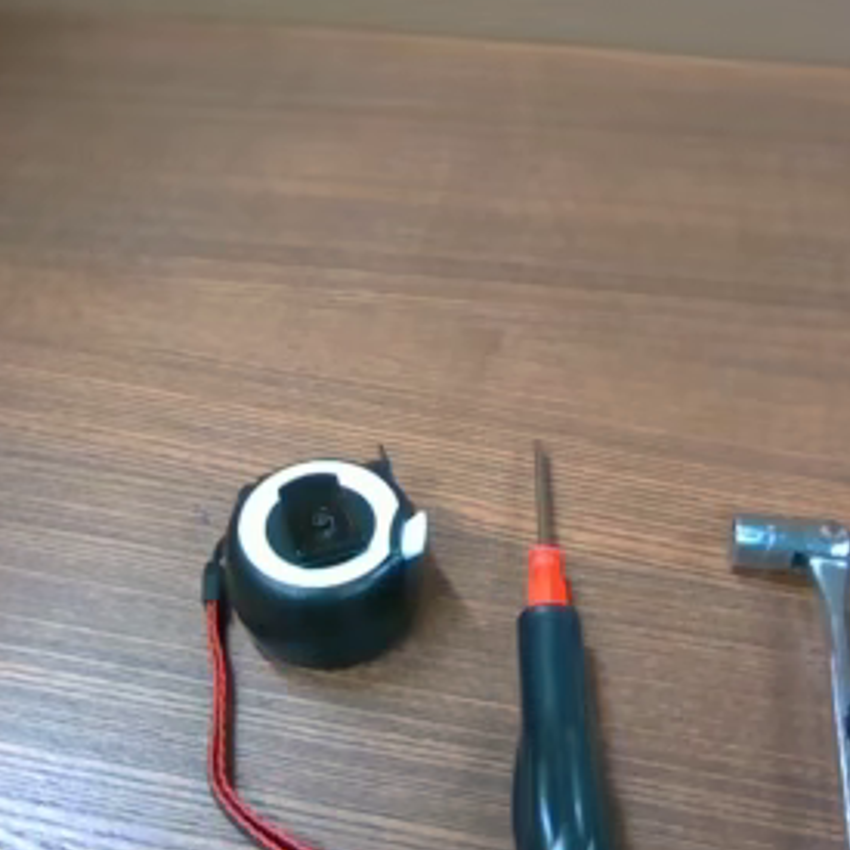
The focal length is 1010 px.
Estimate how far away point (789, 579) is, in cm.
29.2
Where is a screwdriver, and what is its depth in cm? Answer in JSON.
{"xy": [554, 749], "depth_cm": 23.6}
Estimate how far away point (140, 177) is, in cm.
50.1
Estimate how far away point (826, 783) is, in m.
0.243
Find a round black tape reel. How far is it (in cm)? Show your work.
Location: (329, 530)
Opposite edges: (318, 460), (334, 667)
Span in the image = √((334 − 318)² + (667 − 460)²) = 208 px
Real span ≈ 5.5 cm
Depth = focal length × real span / span in the image = 1010 × 5.5 / 208 = 26.7 cm
